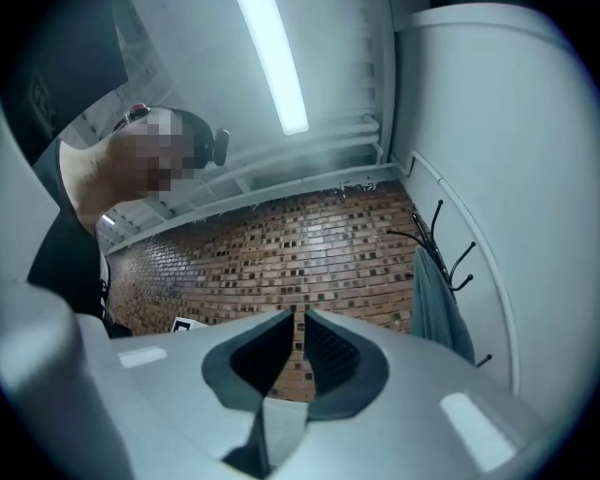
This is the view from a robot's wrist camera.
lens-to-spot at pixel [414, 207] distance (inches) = 41.8
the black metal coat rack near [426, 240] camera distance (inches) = 21.3
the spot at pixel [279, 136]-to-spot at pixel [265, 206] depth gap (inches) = 13.0
